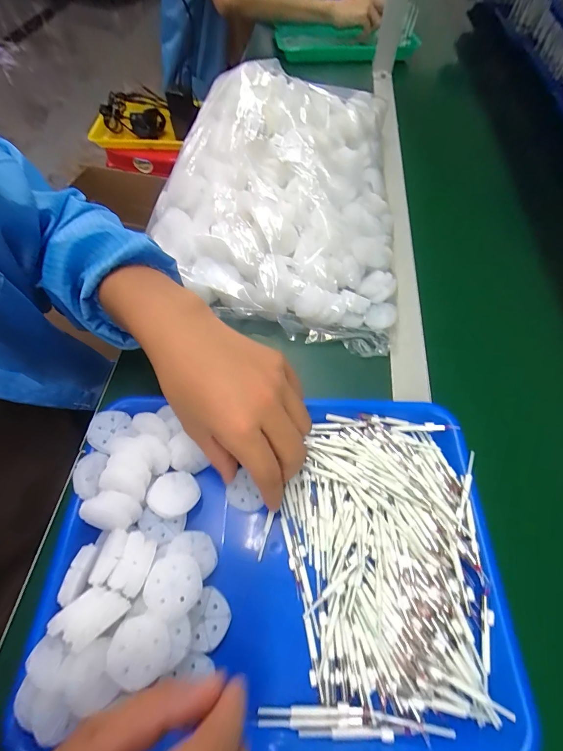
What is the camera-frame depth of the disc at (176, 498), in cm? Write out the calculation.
Edge pixels: (146, 495), (200, 495)
Actual size across the view ≈ 4.5 cm
Apparent size = 200 - 146 = 54 px
Focal length ≈ 340 px
Distance = focal length * actual size / apparent size = 340 * 4.5 / 54 = 28.3 cm
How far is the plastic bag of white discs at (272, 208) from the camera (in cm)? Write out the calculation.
Edge pixels: (272, 58), (272, 321)
Actual size across the view ≈ 34.1 cm
Apparent size = 321 - 58 = 263 px
Distance = focal length * actual size / apparent size = 340 * 34.1 / 263 = 44.1 cm
